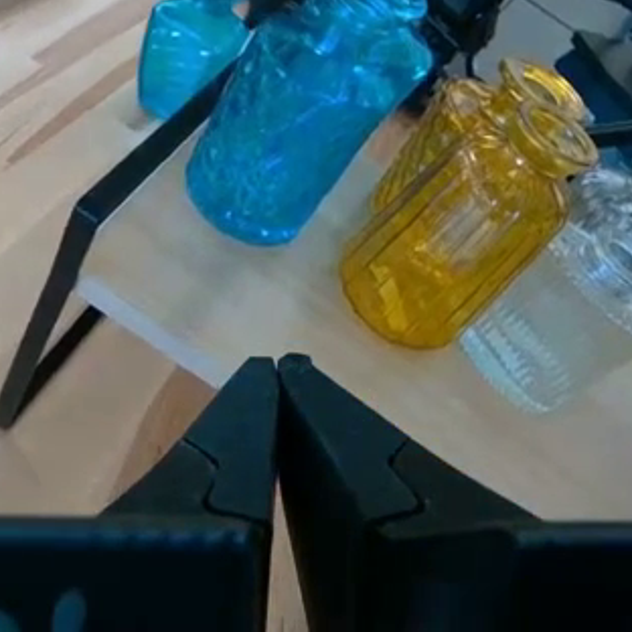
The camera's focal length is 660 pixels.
**Question:** If the photo is trimmed a little at a time from the top, which of the blue vase at (335, 57) or the yellow vase at (440, 250) gets cut off first?
a: the yellow vase
b: the blue vase
**Answer:** b

**Question:** If the camera pans right, will the yellow vase at (440, 250) drift toward the middle of the frame?
a: yes
b: no
**Answer:** a

**Question:** Suppose the yellow vase at (440, 250) and the blue vase at (335, 57) swapped positions. From the camera's view, which side of the yellow vase at (440, 250) would the blue vase at (335, 57) sit on, left or right?
a: right
b: left
**Answer:** a

